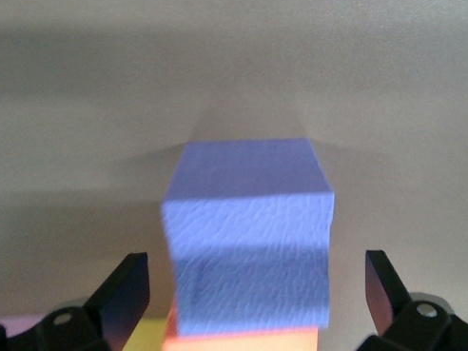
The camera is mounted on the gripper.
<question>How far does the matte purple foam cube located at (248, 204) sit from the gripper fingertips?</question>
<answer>2.1 in, roughly.</answer>
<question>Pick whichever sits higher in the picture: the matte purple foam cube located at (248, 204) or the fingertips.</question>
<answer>In the picture, the matte purple foam cube located at (248, 204) appears higher than the fingertips.</answer>
